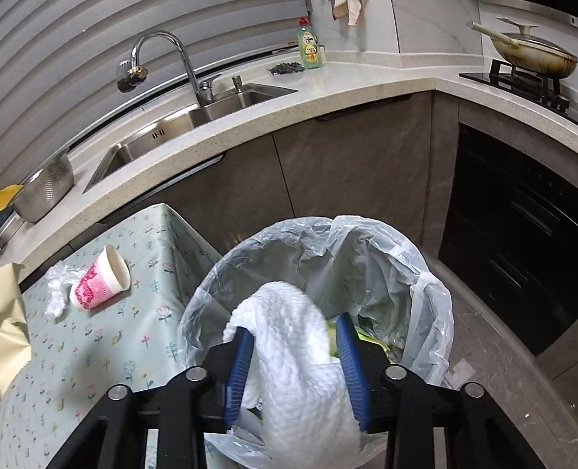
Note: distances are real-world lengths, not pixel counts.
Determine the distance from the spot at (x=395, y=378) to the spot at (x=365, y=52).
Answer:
101.5 centimetres
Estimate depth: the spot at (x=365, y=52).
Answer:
76.6 centimetres
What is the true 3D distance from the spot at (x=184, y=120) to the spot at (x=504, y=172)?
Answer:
101.8 centimetres
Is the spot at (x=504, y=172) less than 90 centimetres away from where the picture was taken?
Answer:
yes
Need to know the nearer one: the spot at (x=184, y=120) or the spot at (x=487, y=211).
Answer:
the spot at (x=487, y=211)
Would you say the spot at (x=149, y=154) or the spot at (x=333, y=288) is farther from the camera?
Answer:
the spot at (x=149, y=154)
